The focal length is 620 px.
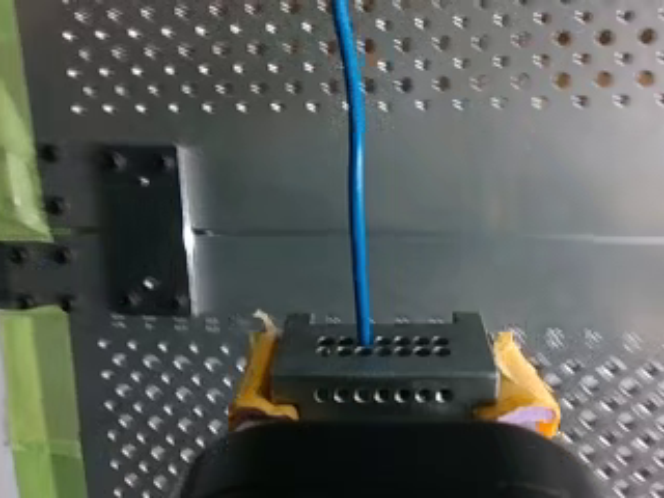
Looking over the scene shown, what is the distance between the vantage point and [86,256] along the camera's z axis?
39.1cm

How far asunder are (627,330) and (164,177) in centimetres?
27.1

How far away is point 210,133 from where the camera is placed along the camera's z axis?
36.0 centimetres

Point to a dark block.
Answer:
(386, 353)

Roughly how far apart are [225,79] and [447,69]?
0.400 ft

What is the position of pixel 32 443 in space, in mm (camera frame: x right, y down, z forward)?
(-197, 128, 423)

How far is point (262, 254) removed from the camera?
36.6cm

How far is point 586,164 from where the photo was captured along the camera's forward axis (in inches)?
12.55

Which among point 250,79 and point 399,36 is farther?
point 250,79

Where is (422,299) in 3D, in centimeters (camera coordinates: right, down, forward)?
(5.1, 2.9, 35.0)

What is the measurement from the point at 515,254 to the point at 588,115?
0.263ft

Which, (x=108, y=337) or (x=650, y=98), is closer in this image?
(x=650, y=98)

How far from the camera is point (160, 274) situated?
0.378m

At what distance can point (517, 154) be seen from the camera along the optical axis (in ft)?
1.068

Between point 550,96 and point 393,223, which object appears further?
point 393,223

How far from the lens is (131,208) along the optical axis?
37.5cm

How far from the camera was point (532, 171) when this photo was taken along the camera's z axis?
12.81 inches

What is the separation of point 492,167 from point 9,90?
0.926ft
